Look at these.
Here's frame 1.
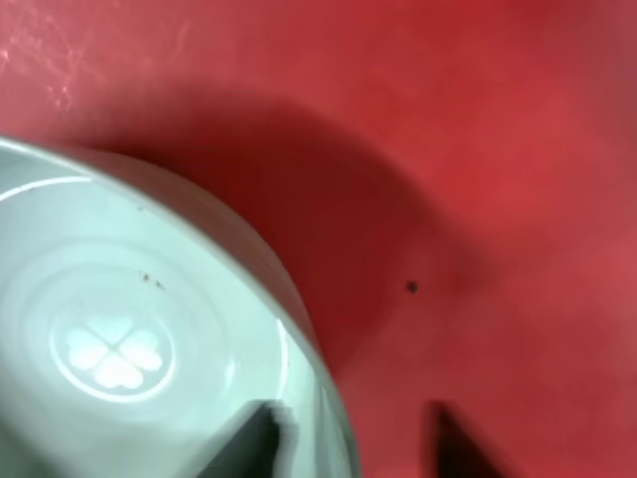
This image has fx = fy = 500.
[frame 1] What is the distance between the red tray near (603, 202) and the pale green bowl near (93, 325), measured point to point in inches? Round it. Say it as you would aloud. Five inches
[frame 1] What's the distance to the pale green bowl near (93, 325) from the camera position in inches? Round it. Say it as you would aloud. Five inches
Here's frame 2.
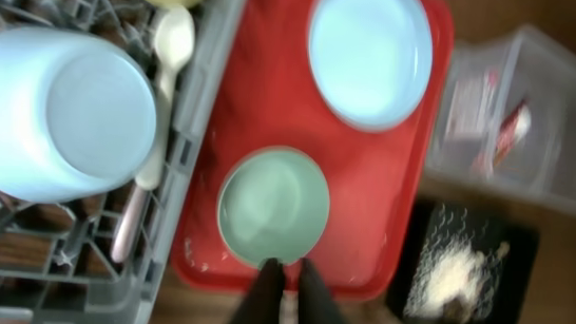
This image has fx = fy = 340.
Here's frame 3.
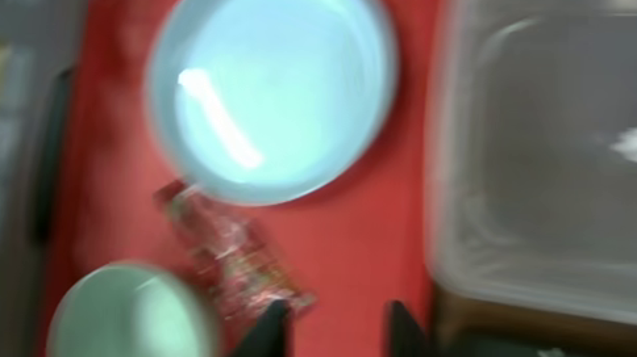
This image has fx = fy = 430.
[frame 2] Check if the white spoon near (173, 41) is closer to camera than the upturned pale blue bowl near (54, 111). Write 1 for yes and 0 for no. 0
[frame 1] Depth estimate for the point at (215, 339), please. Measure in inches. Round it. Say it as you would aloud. Five inches
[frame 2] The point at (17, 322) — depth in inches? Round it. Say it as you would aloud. Ten inches
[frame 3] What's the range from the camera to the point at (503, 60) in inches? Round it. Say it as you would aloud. Eleven inches
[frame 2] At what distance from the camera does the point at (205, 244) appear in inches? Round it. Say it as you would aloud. Fourteen inches
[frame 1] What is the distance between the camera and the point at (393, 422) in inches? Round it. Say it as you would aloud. Five inches
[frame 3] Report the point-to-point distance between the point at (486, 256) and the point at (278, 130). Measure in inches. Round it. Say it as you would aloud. Seven inches
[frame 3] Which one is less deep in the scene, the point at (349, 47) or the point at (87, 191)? The point at (349, 47)
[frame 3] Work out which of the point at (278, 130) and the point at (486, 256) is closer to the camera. The point at (486, 256)
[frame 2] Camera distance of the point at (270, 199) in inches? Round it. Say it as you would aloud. Fifteen inches
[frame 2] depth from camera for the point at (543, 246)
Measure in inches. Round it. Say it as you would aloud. Twenty-five inches
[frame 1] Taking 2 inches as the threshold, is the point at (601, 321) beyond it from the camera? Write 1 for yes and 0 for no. 1
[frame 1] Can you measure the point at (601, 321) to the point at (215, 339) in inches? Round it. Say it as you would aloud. Four inches
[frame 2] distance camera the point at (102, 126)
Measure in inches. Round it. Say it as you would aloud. Nine inches
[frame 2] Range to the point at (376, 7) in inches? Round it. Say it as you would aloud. Sixteen inches
